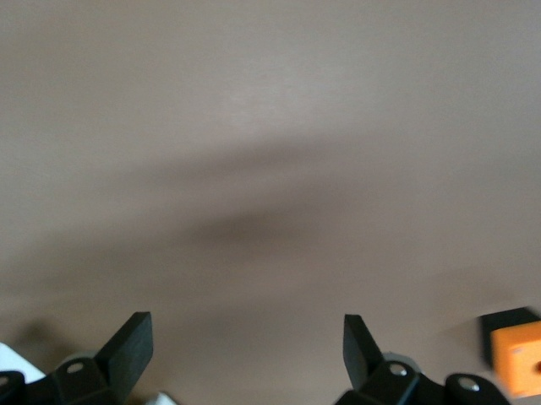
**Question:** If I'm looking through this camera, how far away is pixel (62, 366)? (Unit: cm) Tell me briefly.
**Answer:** From the viewpoint of this photo, pixel (62, 366) is 11.3 cm away.

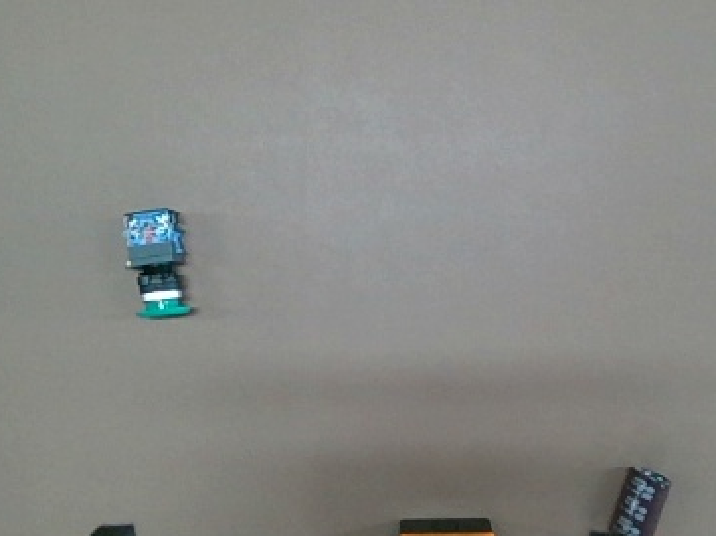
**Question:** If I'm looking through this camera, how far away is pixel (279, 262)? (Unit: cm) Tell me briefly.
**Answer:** From the viewpoint of this photo, pixel (279, 262) is 59.2 cm away.

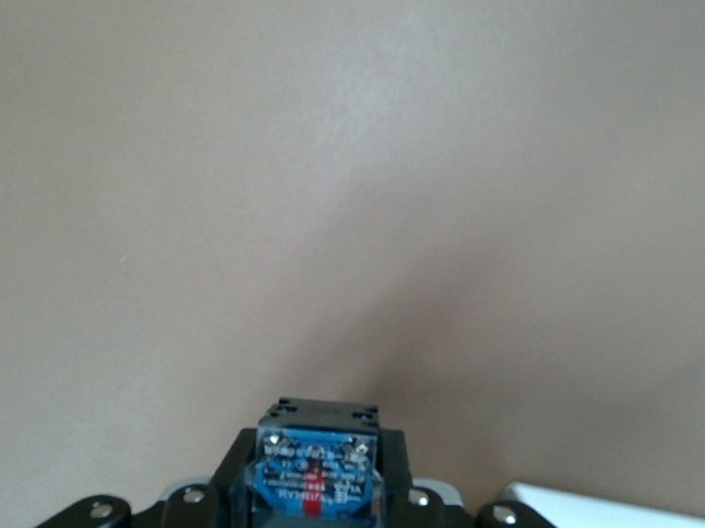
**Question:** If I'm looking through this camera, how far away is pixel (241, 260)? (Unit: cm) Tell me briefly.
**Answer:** From the viewpoint of this photo, pixel (241, 260) is 35.1 cm away.

